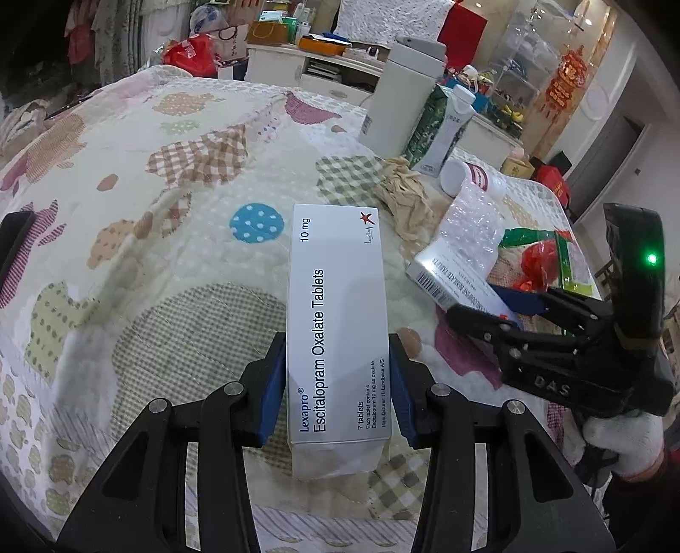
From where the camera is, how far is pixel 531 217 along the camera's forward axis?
0.37 metres

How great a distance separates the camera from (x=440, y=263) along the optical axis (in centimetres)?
18.5

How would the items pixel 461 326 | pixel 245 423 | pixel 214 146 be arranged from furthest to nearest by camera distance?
pixel 214 146, pixel 461 326, pixel 245 423

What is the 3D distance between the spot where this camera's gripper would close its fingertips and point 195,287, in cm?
9.1

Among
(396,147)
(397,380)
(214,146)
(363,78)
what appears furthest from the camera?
(363,78)

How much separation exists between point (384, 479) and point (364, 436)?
48 millimetres

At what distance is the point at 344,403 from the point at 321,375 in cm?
1.5

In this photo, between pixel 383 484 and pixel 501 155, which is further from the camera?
pixel 501 155

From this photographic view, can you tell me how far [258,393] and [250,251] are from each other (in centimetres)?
11.3

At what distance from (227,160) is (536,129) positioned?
2.32 m

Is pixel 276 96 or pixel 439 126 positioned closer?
pixel 439 126

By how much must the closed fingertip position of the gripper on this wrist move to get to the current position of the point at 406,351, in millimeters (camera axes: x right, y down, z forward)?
(45, 11, 29)

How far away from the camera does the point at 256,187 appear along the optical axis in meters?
0.21

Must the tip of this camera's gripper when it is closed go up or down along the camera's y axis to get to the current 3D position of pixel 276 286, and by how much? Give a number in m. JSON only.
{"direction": "up", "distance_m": 0.030}

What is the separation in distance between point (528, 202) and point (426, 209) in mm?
403

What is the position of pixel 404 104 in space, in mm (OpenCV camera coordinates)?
(79, -202, 248)

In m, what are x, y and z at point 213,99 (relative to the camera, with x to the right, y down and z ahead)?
(-0.196, -0.285, 0.312)

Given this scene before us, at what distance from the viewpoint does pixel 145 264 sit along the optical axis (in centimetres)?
13.6

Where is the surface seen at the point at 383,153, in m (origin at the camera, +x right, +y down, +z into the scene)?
(0.059, -0.159, 0.302)

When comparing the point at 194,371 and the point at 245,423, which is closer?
the point at 245,423

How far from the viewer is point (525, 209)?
38.3cm

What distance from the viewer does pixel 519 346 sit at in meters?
0.12

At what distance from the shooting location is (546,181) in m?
1.31

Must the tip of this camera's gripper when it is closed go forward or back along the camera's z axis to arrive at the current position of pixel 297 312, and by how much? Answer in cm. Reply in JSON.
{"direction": "back", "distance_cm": 2.5}

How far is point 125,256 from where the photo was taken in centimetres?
12.2

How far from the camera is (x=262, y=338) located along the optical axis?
137mm
